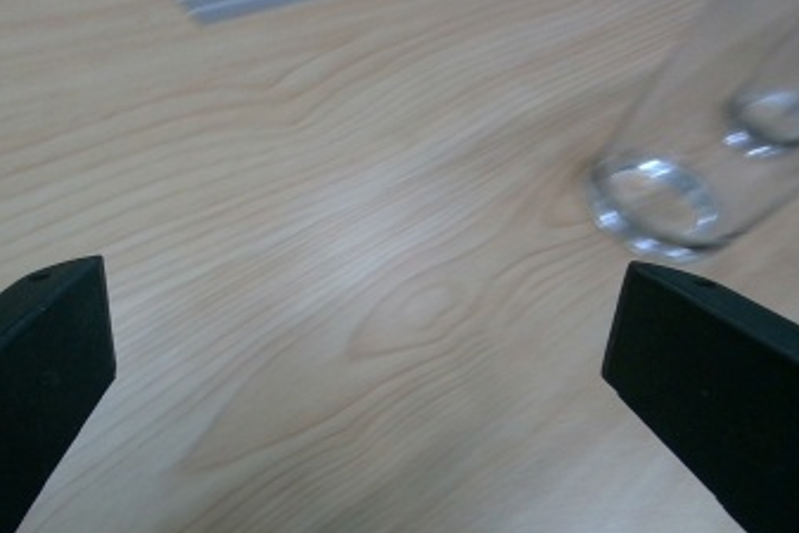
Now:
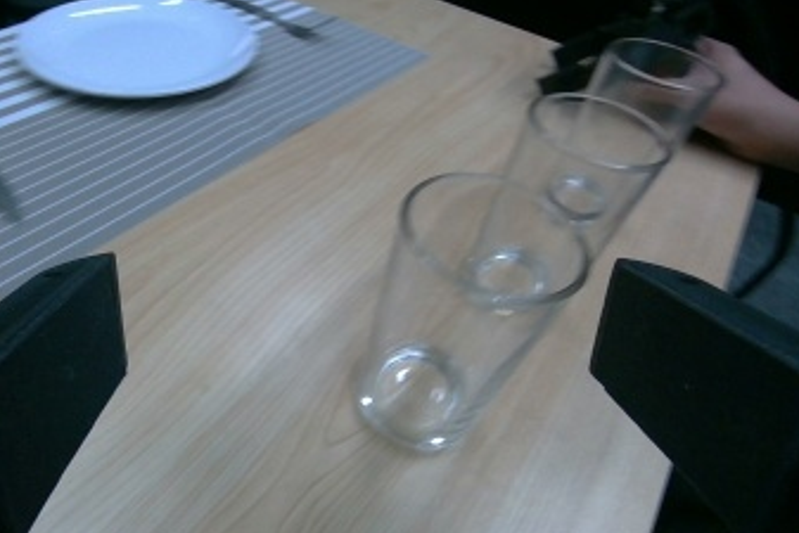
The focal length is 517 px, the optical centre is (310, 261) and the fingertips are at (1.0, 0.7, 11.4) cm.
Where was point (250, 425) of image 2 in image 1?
[461, 185]
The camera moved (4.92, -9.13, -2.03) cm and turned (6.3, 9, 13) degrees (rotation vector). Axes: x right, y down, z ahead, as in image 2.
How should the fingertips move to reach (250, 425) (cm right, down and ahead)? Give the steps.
In image 1: (461, 185)
Lens distortion: small
With the camera's turn undone = (461, 185) rotated by (-6.3, -9, -13) degrees = (362, 222)
Disparity in y = 222 - 425 = -203 px
Pixels from centre = 222 - 261 = -39 px
Depth = (focal length * move down - pixels from centre * move ahead) / disparity = (517 * (-9.13) - (-39) * (-2.03)) / (-203) = (-4720.21 - 79.17) / (-203) = -4799.38 / (-203) = 23.6 cm
Right of the camera = (x - centre x) * depth / focal length = (250 - 310) * 23.6 / 517 = -2.7 cm
Down from the camera = (y - centre y) * depth / focal length = (425 - 261) * 23.6 / 517 = 7.5 cm
Offset = (right, down, depth) - fingertips = (-2.7, 7.5, 23.6) - (1.0, 0.7, 11.4) = (-3.7, 6.8, 12.2) cm
Would closing now pinch that exact spot? no
